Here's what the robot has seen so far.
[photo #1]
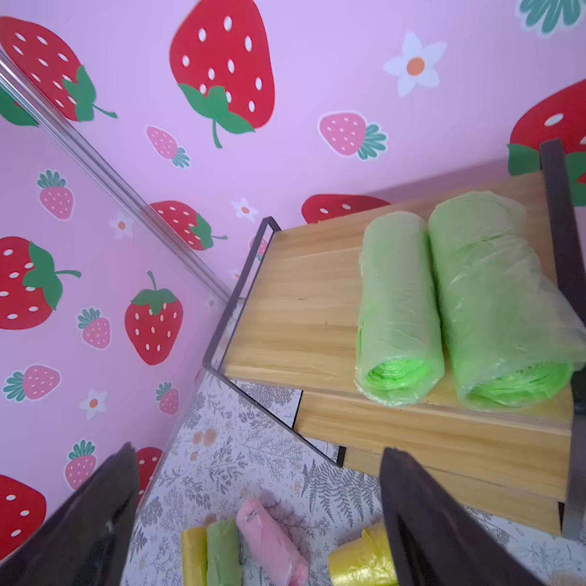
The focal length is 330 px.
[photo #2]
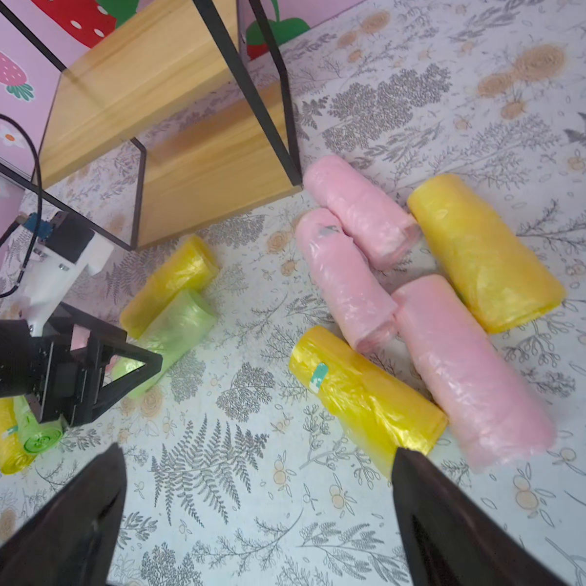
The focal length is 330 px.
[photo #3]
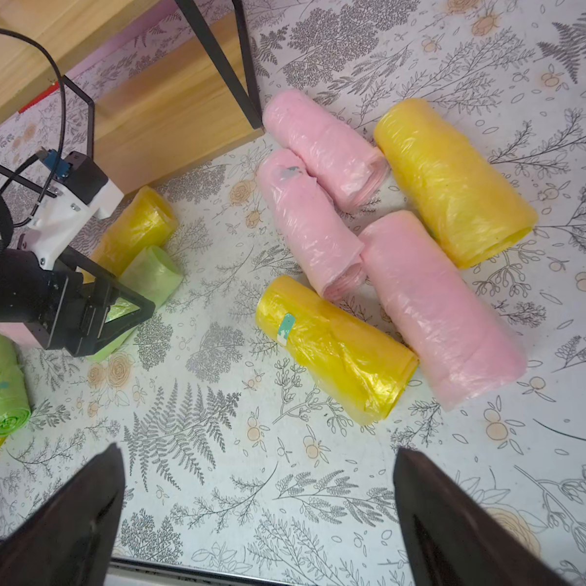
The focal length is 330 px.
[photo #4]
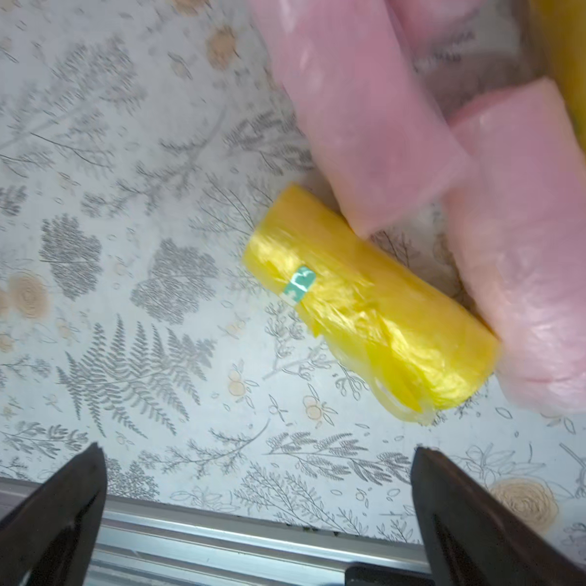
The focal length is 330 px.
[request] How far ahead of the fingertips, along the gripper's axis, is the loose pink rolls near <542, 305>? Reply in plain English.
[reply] Estimated 6.5 centimeters.
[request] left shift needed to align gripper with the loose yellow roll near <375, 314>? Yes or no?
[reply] No.
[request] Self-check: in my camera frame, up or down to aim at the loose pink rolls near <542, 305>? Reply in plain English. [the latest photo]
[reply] Up, toward the loose pink rolls near <542, 305>.
